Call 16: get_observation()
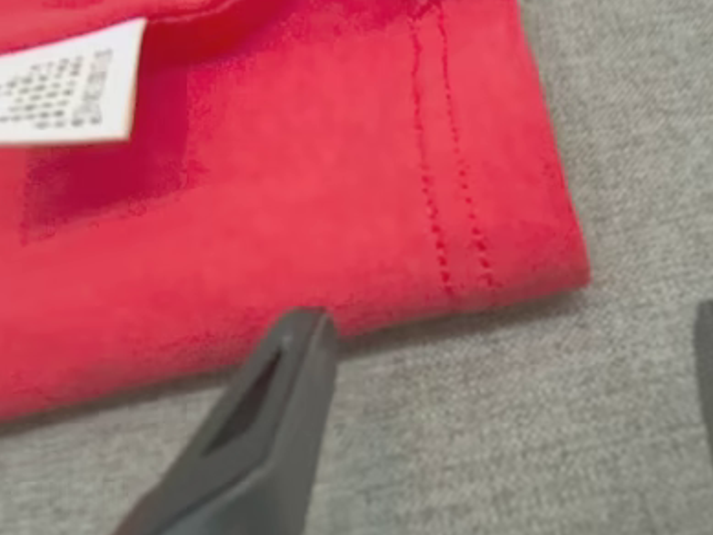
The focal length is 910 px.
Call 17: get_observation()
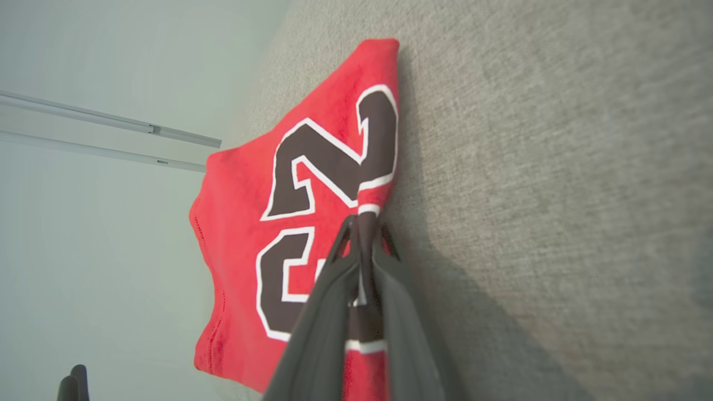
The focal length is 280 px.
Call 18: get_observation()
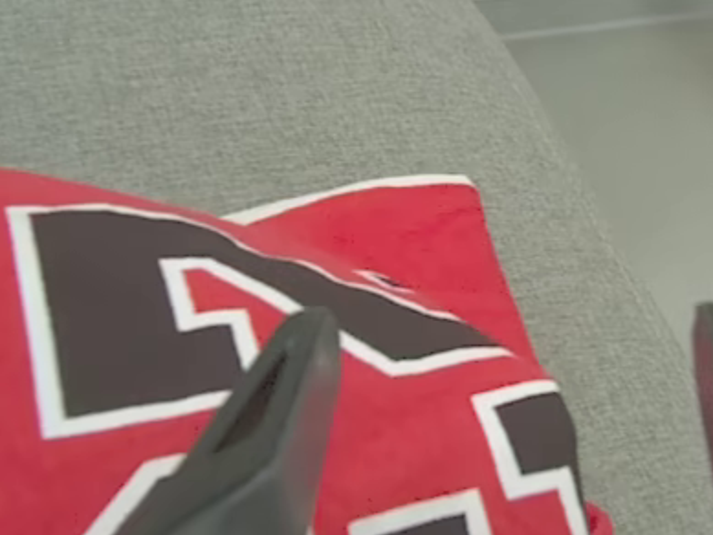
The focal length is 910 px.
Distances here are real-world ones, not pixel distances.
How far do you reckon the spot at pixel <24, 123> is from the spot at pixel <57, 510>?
~16.4 centimeters
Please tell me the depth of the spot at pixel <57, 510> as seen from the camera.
Approximately 12.5 centimeters.
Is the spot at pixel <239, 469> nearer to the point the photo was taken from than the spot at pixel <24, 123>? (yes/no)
yes
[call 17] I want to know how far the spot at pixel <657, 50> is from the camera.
I'd say 6.0 centimeters.
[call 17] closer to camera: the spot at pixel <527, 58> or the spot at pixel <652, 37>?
The spot at pixel <652, 37> sits closer.
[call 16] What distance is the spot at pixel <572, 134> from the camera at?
Estimated at 13.5 centimeters.
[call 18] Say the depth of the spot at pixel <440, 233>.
Around 23.2 centimeters.
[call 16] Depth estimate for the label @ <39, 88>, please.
Somewhere near 13.7 centimeters.
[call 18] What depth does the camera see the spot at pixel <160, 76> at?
Estimated at 28.3 centimeters.
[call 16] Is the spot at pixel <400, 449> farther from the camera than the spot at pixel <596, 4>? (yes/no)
no
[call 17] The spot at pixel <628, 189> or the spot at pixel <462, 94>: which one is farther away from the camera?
The more distant is the spot at pixel <462, 94>.
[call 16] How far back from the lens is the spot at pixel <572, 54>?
Somewhere near 14.5 centimeters.
